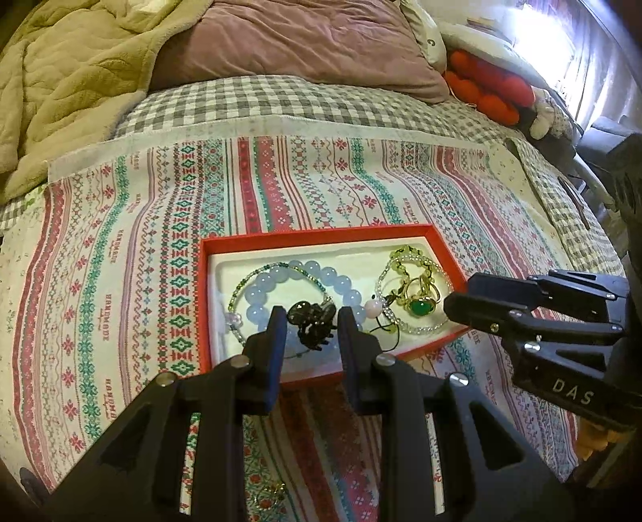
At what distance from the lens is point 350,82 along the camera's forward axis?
468 mm

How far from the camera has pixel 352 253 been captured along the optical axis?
0.574ft

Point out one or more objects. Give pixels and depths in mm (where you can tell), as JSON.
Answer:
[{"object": "mauve pillow", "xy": [305, 44], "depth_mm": 402}, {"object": "beige blanket", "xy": [68, 80]}, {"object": "green stone", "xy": [419, 306], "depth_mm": 149}, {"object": "red box", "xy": [309, 237], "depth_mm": 161}, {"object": "dark ornament", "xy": [315, 319], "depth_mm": 120}, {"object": "yellow-green bead bracelet", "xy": [405, 257]}]

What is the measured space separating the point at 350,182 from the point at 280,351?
237 millimetres

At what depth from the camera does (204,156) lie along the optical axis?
253 mm

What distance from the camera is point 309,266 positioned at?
6.25 inches

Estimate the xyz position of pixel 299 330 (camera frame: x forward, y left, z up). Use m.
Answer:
(0.120, 0.006, -0.039)

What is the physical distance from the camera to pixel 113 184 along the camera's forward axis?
0.223 m

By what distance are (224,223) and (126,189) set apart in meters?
0.154

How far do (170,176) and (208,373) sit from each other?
24.6 cm

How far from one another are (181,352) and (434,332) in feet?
0.566

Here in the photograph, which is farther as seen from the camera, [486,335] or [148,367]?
[486,335]

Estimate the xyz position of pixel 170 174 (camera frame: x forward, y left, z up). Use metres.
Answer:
(0.241, 0.162, 0.090)

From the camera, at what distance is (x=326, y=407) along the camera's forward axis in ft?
0.462

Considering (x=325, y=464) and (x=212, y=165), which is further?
(x=212, y=165)

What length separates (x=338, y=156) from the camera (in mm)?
301

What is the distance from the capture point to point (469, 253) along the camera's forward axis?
242 mm

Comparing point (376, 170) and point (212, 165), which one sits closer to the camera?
point (212, 165)
